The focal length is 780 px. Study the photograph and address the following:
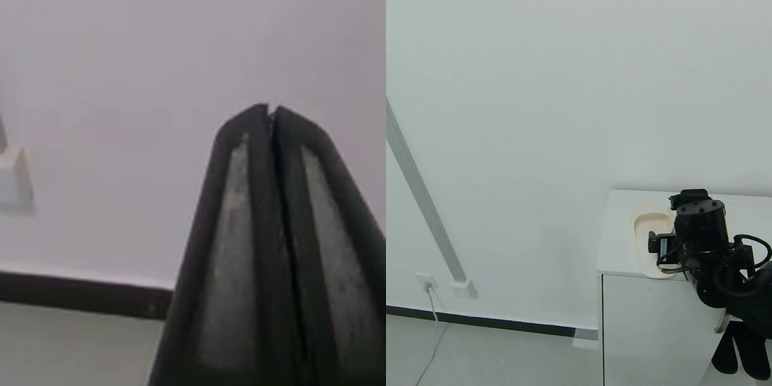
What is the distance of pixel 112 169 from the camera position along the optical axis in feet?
2.59

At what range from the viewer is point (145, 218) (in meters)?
0.83

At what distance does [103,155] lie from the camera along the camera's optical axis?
2.548ft

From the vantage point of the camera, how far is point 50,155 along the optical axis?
0.79 metres

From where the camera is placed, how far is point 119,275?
90.9 cm

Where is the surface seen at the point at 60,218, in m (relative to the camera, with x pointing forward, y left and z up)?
(0.851, 0.145, -0.027)

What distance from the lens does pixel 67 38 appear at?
2.247ft

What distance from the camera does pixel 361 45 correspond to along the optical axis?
655 mm

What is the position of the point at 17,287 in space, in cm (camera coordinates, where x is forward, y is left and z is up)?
(93.4, 21.0, -11.1)

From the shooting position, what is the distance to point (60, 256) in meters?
0.90

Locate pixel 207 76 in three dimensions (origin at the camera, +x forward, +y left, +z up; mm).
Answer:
(696, -12, 106)

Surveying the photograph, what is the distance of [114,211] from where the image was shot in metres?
0.83
